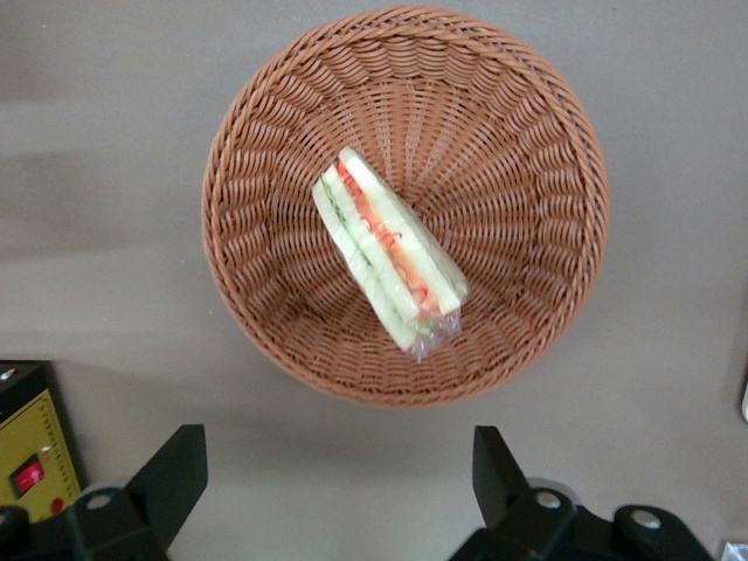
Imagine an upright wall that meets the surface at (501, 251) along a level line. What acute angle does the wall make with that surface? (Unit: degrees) 85
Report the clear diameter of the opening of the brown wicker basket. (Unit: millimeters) 272
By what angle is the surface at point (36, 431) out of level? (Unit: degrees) 88
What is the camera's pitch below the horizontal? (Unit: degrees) 70
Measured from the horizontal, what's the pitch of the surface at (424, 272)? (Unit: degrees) 42
